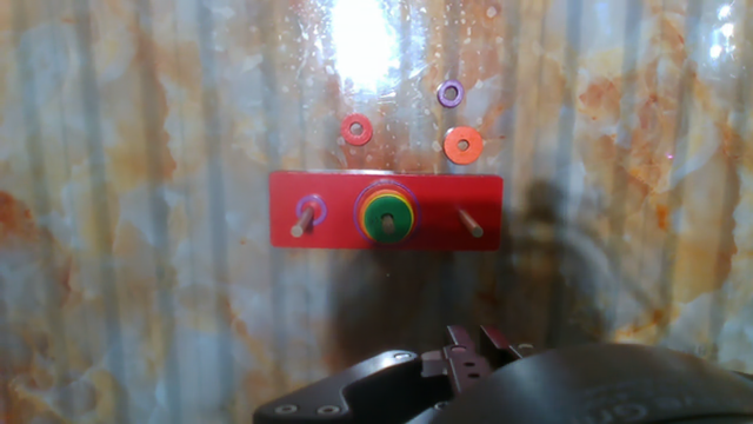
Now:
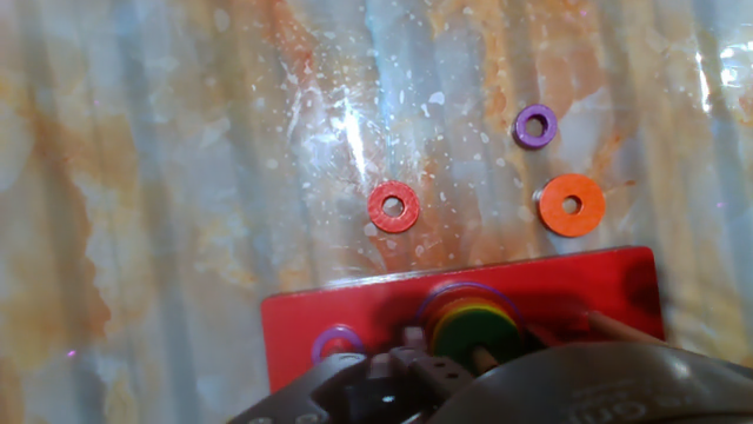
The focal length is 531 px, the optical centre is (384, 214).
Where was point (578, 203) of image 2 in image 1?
[467, 144]
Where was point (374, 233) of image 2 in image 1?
[343, 143]
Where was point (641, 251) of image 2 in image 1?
[496, 179]
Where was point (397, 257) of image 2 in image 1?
[354, 160]
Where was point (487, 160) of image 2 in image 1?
[419, 109]
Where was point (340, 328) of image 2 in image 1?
[314, 196]
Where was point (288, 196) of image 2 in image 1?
[293, 111]
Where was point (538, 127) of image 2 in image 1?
[453, 94]
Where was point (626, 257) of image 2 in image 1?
[488, 181]
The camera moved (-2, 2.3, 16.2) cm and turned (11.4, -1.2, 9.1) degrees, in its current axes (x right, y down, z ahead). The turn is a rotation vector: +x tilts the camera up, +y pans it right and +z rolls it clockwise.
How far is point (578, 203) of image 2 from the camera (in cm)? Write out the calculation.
Match in image 1: (467, 144)
Lens distortion: small
With the camera's turn undone = (467, 144) rotated by (-11.4, 1.2, -9.1) degrees = (474, 237)
Disparity in x = 474 − 578 = -104 px
Pixels from centre = 474 − 384 = 90 px
Depth = (focal length × move right − pixels from centre × move ahead) ÷ disparity = (531 × (-2) − 90 × 16.2) ÷ (-104) = (-1062 − 1458) ÷ (-104) = -2520 ÷ (-104) = 24.2 cm
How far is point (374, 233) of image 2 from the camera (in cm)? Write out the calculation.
Match in image 1: (343, 143)
Lens distortion: small
With the camera's turn undone = (343, 143) rotated by (-11.4, 1.2, -9.1) degrees = (352, 255)
Disparity in x = 352 − 374 = -22 px
Pixels from centre = 352 − 384 = -32 px
Depth = (focal length × move right − pixels from centre × move ahead) ÷ disparity = (531 × (-2) − (-32) × 16.2) ÷ (-22) = (-1062 − (-518.4)) ÷ (-22) = -543.6 ÷ (-22) = 24.7 cm
